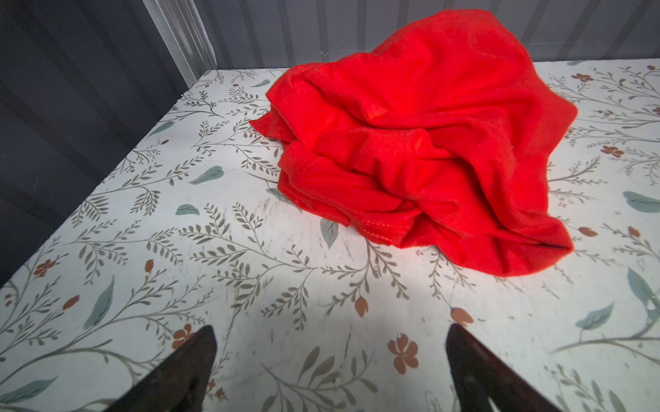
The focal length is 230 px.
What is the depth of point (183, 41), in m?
0.356
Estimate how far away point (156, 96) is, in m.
0.332
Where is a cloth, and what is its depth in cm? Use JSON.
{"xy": [416, 159], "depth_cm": 13.1}
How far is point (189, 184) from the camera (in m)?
0.216
